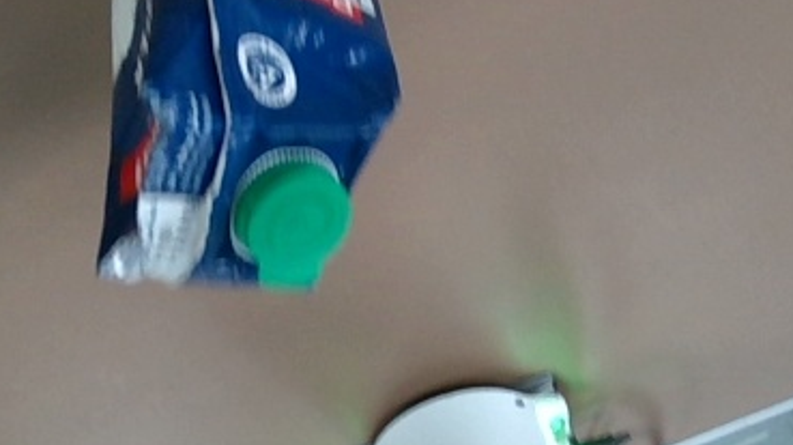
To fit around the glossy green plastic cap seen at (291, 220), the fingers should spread 3.1cm.
